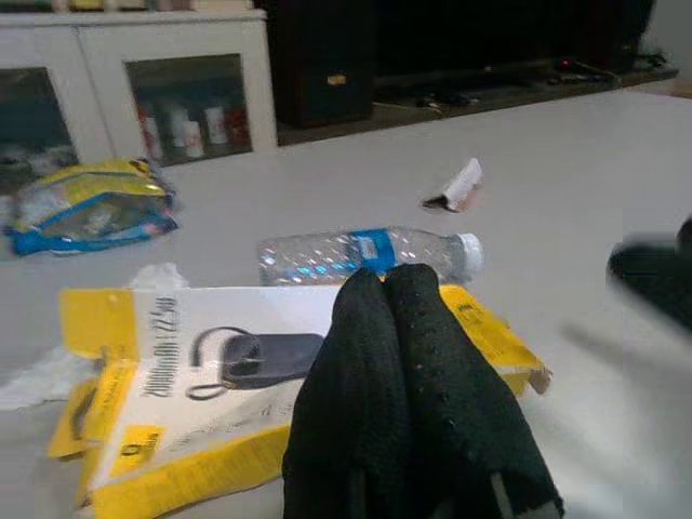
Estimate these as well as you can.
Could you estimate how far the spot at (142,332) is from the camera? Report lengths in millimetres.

About 216mm.

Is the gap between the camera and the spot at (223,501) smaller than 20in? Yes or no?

Yes

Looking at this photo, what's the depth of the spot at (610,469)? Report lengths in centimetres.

I'd say 18.5cm.

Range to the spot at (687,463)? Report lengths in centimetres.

Its depth is about 18.7cm.

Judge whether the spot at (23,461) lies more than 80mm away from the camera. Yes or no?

Yes

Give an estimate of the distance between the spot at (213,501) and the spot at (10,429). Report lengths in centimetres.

11.5cm

